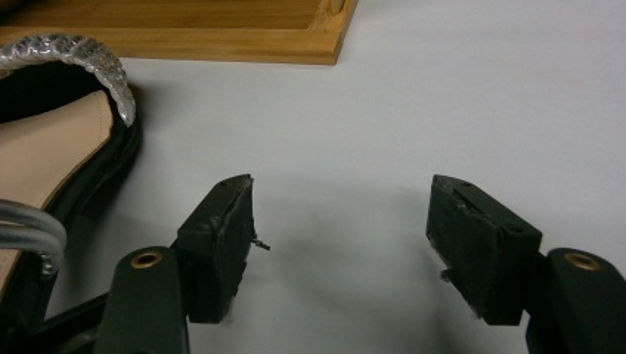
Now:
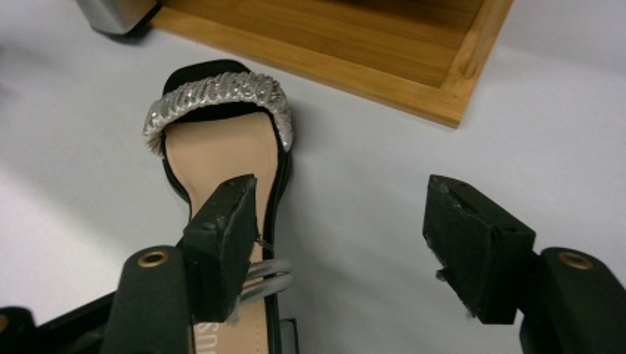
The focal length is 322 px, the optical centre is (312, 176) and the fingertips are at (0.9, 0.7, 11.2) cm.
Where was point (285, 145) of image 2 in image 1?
[126, 117]
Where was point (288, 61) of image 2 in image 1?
[139, 42]
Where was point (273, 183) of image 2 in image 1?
[91, 159]
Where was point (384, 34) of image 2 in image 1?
[247, 1]
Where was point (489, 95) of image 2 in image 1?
[365, 29]
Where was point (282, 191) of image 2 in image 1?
[128, 170]
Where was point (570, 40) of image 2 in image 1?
out of view
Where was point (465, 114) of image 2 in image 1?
[342, 49]
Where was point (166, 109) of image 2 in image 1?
out of view
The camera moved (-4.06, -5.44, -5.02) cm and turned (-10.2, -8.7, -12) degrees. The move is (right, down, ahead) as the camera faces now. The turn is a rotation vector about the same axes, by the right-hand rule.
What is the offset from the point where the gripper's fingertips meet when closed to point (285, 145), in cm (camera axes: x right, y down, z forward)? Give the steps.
Same point in image 1: (126, 117)
Lens distortion: small
Corrected for the turn = (126, 117) rotated by (10.2, 8.7, 12) degrees = (199, 29)
Shift in y = 29 - 145 = -116 px
Pixels from centre = 29 - 176 = -147 px
Depth = (focal length × move down - pixels from centre × move ahead) / shift = (322 × (-5.44) - (-147) × (-5.02)) / (-116) = (-1751.68 - 737.94) / (-116) = -2489.62 / (-116) = 21.5 cm
Right of the camera = (x - centre x) × depth / focal length = (285 - 312) × 21.5 / 322 = -1.8 cm
Down from the camera = (y - centre y) × depth / focal length = (145 - 176) × 21.5 / 322 = -2.1 cm
From the fingertips = (right, down, depth) - fingertips = (-1.8, -2.1, 21.5) - (0.9, 0.7, 11.2) = (-2.7, -2.8, 10.3) cm
Would the fingertips close on that exact spot? no
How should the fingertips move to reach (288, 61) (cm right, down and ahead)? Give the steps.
Same point in image 1: (139, 42)
Lens distortion: small
Corrected for the turn = (139, 42) rotated by (10.2, 8.7, 12) degrees = (221, -50)
Shift in y = -50 - 61 = -111 px
Pixels from centre = -50 - 176 = -226 px
Depth = (focal length × move down - pixels from centre × move ahead) / shift = (322 × (-5.44) - (-226) × (-5.02)) / (-111) = (-1751.68 - 1134.52) / (-111) = -2886.2 / (-111) = 26.0 cm
Right of the camera = (x - centre x) × depth / focal length = (288 - 312) × 26.0 / 322 = -1.9 cm
Down from the camera = (y - centre y) × depth / focal length = (61 - 176) × 26.0 / 322 = -9.3 cm
From the fingertips = (right, down, depth) - fingertips = (-1.9, -9.3, 26.0) - (0.9, 0.7, 11.2) = (-2.8, -10.0, 14.8) cm
Would the fingertips close on that exact spot? no
